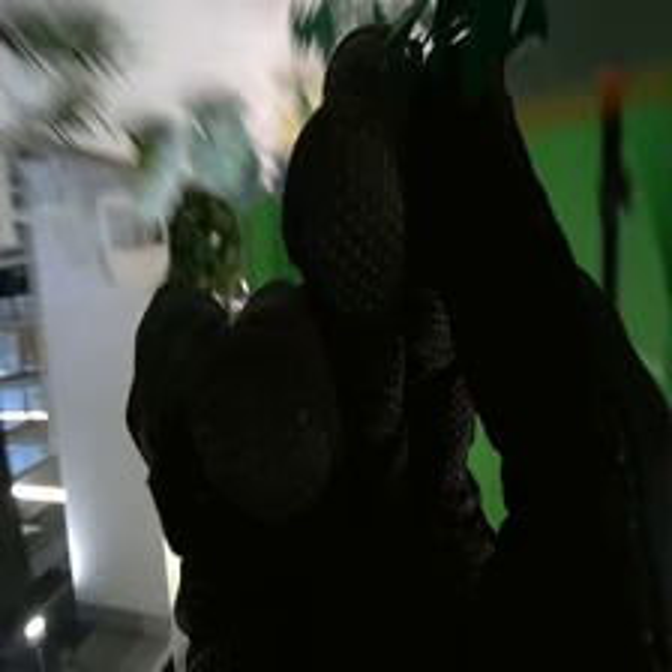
In this image, which is closer: point 646,229 or point 10,358? -> Point 646,229.
How far does the camera sit from point 19,274 (cm)? No need to be exact. Don't use digits. -> Three hundred sixty-one centimetres.
Hey, which is nearer the camera, point 16,343 or point 112,565? -> Point 112,565.
How far away does point 91,577 sit from the point where this was shot (cm)? No need to be exact. Don't use digits. -> Three hundred seventeen centimetres.
depth from camera for point 16,271
Measure in cm. No need to be exact. Don't use digits. -> Three hundred sixty-one centimetres.
Straight-line distance, point 16,343 to point 646,229 (cm)? No need to be exact. Don't use digits. -> Five hundred twenty-eight centimetres.
Estimate how far point 91,577 lies from point 10,358 in the physical scene. Measure in cm. No need to be exact. Don't use digits. -> One hundred eighty-four centimetres.
